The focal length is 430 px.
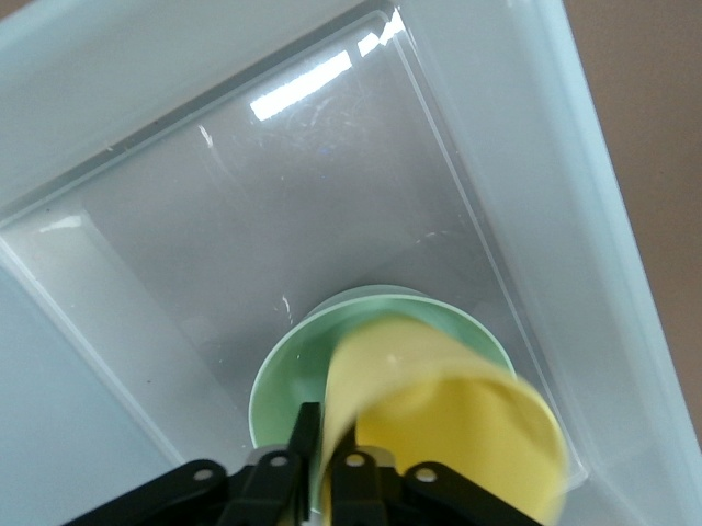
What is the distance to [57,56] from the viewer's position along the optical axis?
0.180 m

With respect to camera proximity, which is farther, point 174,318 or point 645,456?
point 645,456

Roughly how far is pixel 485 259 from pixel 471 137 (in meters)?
0.061

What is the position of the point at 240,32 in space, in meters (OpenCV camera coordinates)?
(-0.048, -0.100, 0.179)

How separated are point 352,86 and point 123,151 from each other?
109 millimetres

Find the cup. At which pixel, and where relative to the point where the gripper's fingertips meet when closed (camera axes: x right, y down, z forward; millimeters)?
(461, 426), offset (55, 5, 15)

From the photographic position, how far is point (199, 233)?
0.681 ft

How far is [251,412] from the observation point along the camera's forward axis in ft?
0.643

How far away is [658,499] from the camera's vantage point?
272mm

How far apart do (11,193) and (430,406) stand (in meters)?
0.218

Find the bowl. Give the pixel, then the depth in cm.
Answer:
(283, 374), 21.0 cm

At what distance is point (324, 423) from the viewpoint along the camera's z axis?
14.6 cm

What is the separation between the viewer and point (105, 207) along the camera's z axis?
7.93 inches

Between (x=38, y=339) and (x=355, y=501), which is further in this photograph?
(x=38, y=339)

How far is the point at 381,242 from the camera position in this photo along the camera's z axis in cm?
21.3

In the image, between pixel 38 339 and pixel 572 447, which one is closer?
pixel 38 339

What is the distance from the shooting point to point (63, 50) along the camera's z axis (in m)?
0.179

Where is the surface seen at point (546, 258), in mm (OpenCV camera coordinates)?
(99, -5, 218)

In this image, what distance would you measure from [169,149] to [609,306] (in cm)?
23.8
